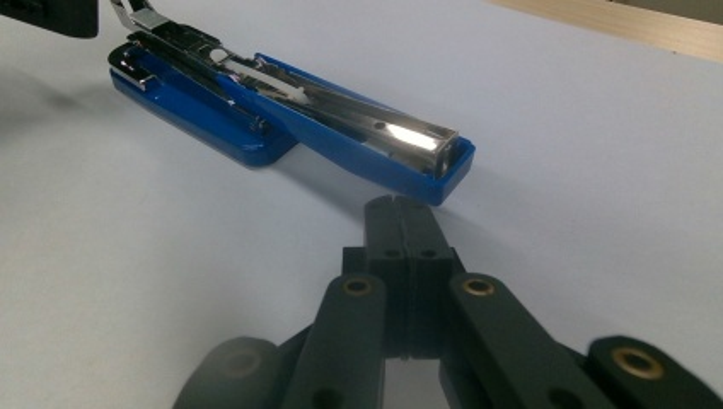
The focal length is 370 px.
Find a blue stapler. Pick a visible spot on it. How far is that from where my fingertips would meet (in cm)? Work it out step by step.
Where the fingertips would meet: pixel (390, 225), depth ≈ 11.2 cm
Blue stapler: pixel (249, 104), depth ≈ 16.2 cm
Ahead = object depth - fingertip depth = 16.2 - 11.2 = 5.0 cm
Right of the fingertips ≈ -5.7 cm
Down from the fingertips ≈ -5.0 cm
Straight-line distance = sqrt(ahead^2 + right^2 + down^2) = sqrt(5.0^2 + (-5.7)^2 + (-5.0)^2) = 9.1 cm
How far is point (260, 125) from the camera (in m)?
0.165
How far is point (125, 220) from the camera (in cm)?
15.5
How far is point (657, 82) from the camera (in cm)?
19.6
